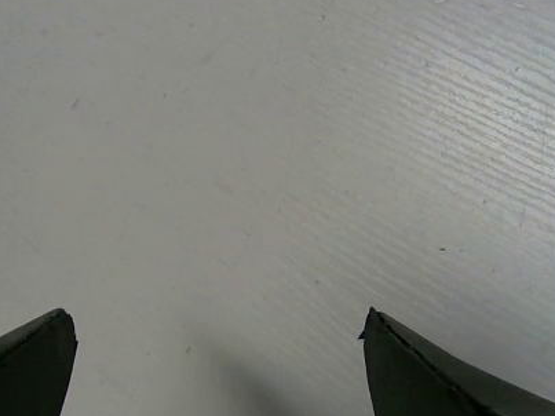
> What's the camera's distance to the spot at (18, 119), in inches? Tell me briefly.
From the lens, the spot at (18, 119) is about 12.0 in away.
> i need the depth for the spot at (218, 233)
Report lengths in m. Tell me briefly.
The camera sees the spot at (218, 233) at a depth of 0.246 m.
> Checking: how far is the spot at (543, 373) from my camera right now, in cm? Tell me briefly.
The range from the camera to the spot at (543, 373) is 18.9 cm.
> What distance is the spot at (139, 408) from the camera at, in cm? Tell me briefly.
The spot at (139, 408) is at a depth of 25.6 cm.
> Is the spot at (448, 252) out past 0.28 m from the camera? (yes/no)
no
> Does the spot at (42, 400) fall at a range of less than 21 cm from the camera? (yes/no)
yes
